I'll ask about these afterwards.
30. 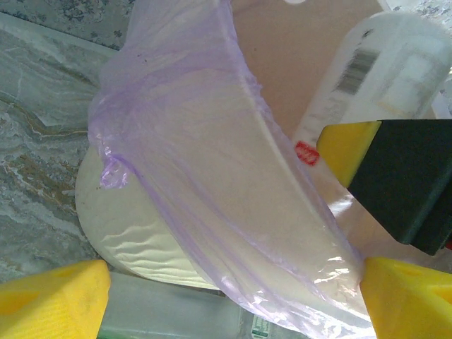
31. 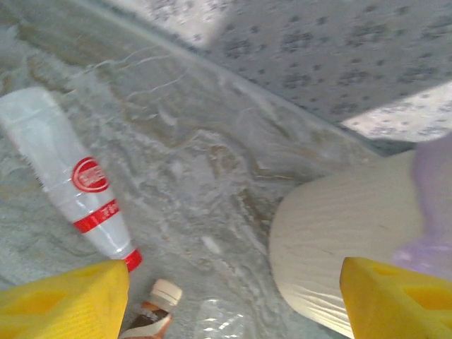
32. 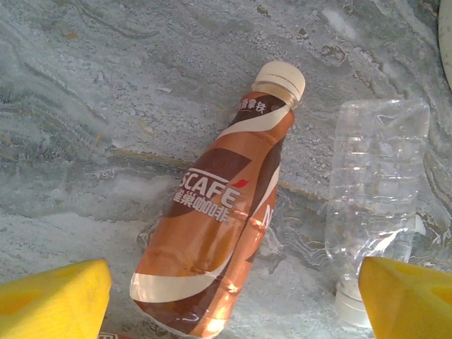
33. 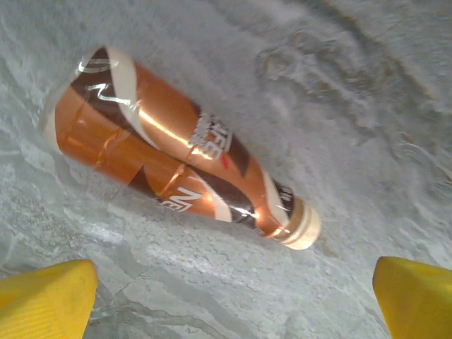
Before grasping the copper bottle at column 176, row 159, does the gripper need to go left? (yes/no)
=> Yes
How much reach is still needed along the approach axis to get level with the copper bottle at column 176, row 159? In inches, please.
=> 2.0
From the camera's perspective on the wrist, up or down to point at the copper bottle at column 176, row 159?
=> up
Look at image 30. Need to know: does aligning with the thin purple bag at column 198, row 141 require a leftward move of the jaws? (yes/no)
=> Yes
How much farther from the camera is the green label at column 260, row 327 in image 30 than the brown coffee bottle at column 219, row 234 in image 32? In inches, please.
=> 8.3
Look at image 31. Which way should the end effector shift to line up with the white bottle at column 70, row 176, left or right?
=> left
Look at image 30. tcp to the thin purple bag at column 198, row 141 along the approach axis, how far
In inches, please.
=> 0.7
